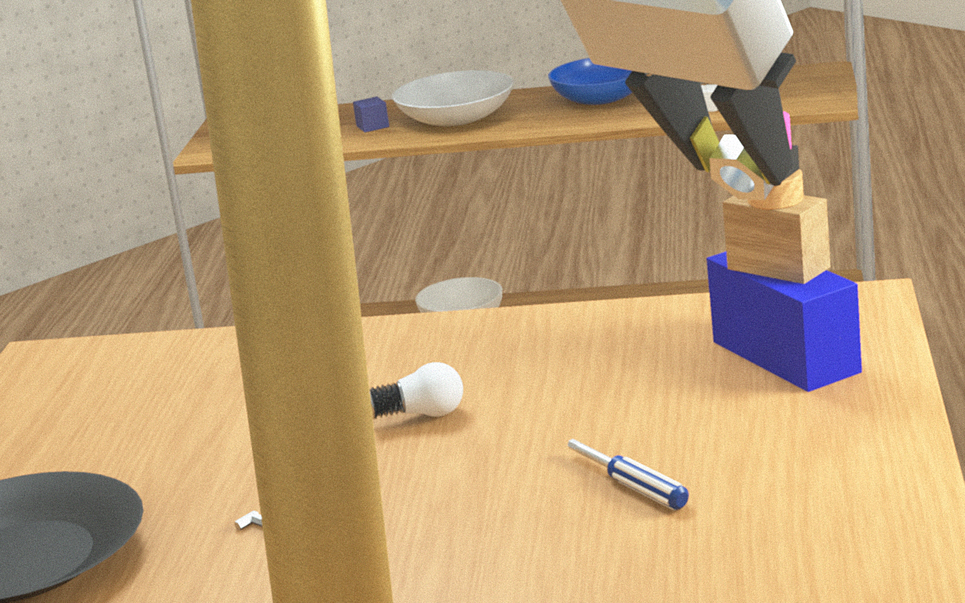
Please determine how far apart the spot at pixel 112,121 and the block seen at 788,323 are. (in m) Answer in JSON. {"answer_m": 2.8}
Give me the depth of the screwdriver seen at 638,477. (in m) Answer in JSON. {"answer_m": 1.4}
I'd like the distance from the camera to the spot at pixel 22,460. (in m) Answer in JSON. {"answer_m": 1.5}
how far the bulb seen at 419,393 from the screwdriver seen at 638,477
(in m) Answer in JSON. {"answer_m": 0.2}
